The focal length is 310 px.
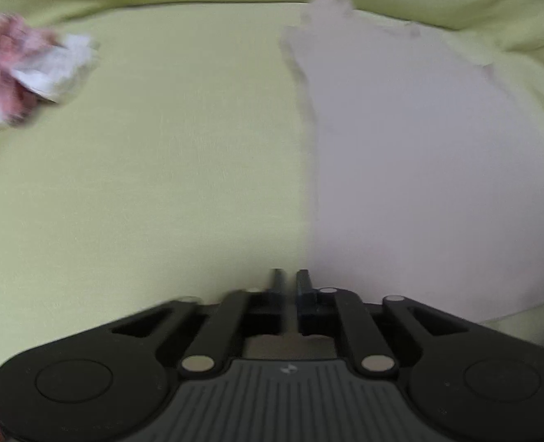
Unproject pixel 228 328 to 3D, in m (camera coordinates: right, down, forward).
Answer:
(-0.013, 0.030, 0.081)

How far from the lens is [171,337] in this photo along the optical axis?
0.076 m

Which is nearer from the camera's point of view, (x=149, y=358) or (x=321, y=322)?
(x=149, y=358)

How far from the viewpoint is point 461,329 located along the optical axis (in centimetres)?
7.1

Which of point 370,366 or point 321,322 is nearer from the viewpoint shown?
point 370,366

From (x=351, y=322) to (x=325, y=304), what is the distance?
0.083ft

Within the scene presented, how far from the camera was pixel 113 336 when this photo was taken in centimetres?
6.9

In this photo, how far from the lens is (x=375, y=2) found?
0.399m

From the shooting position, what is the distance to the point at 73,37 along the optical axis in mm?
306

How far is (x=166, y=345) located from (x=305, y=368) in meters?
0.037

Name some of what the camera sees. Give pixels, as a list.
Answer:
- pale lilac garment (439,169)
- light green sheet (151,169)
- crumpled pink-and-white cloth (23,74)

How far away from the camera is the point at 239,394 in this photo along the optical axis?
0.054 metres

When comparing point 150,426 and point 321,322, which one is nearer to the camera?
point 150,426

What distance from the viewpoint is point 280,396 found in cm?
5.4

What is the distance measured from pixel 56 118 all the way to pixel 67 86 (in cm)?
4.4

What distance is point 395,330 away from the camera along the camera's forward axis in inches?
3.20

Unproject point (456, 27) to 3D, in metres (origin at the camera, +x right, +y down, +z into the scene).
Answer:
(0.362, -0.387, 0.432)
